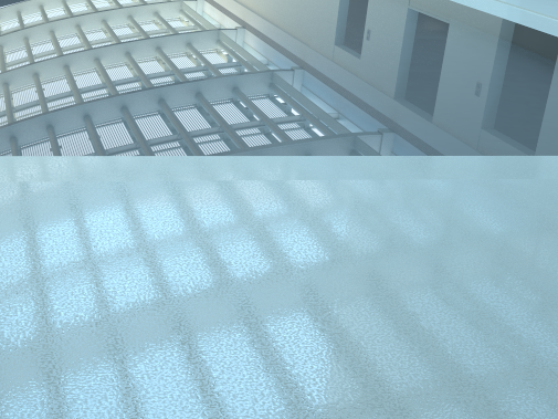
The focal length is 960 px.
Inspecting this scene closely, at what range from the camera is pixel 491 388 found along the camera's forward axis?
122 inches

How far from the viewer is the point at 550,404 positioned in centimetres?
304

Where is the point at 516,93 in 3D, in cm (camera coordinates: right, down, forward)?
(179, -85, 781)

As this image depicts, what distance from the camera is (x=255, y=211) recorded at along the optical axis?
4.53 meters

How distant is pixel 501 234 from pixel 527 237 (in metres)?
0.12

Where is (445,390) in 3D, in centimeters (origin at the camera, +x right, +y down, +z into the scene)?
(53, 57, 305)

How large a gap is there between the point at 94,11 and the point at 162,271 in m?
6.92

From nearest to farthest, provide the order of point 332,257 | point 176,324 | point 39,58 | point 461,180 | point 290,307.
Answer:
1. point 176,324
2. point 290,307
3. point 332,257
4. point 461,180
5. point 39,58

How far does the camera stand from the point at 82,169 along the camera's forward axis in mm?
5002

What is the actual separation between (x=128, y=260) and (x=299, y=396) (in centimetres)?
118

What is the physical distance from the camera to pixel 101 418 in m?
2.68

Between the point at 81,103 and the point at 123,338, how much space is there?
3521mm

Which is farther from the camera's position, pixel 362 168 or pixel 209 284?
pixel 362 168

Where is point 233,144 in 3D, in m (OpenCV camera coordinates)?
(-0.27, -0.37, 5.77)

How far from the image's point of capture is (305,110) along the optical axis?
674cm

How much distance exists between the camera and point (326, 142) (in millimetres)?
5989

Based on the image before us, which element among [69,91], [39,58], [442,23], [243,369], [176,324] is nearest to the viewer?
[243,369]

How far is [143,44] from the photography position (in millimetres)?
8578

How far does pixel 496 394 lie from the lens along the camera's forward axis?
10.1 ft

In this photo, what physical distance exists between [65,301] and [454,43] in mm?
7145

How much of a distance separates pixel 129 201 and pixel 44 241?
2.14 feet

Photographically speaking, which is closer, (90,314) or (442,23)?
(90,314)

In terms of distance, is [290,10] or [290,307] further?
[290,10]
